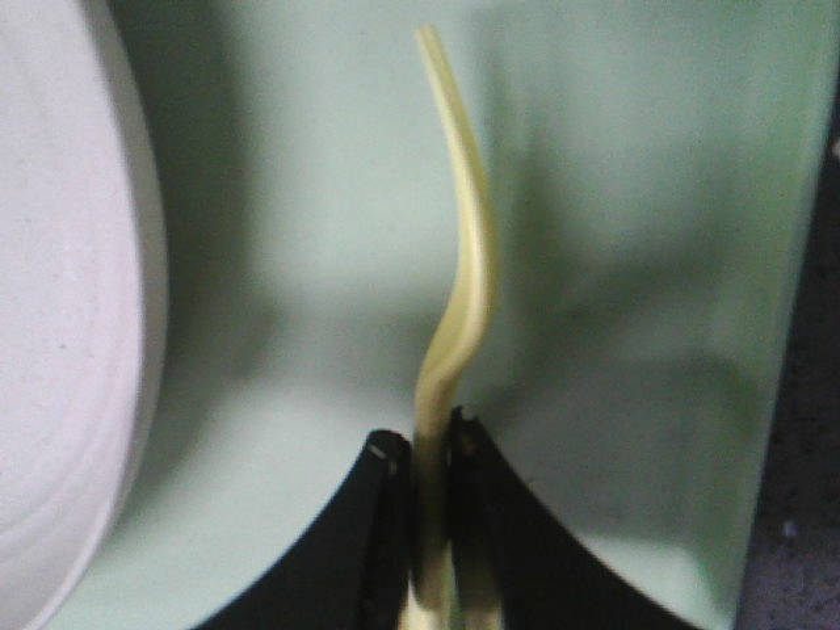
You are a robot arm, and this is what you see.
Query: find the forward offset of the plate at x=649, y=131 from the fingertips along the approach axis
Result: about 1.7 centimetres
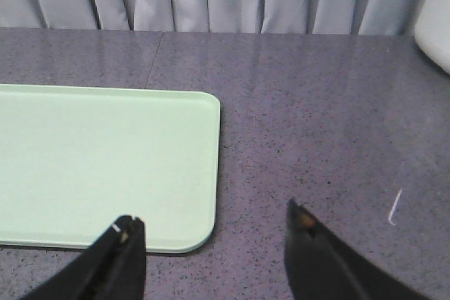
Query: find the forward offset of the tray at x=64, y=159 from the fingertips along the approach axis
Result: about 29.7 centimetres
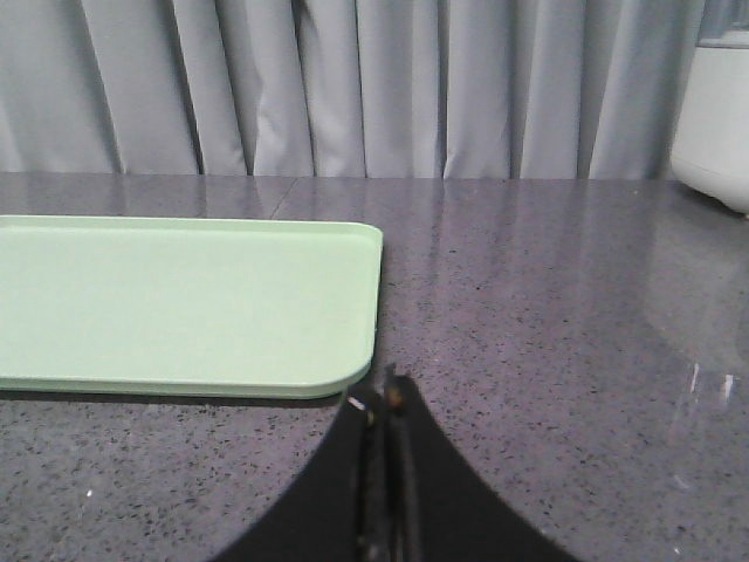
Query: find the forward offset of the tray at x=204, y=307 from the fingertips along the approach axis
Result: about 25.4 centimetres
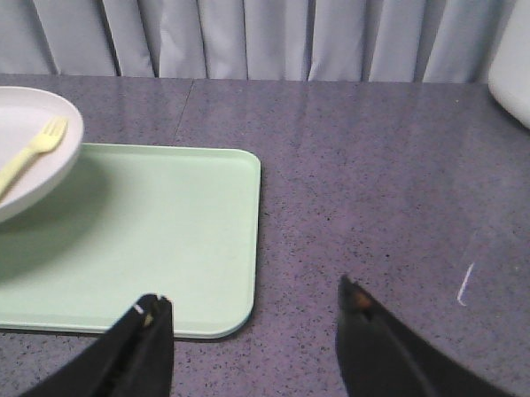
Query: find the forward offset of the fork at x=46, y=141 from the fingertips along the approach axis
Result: about 33.9 centimetres
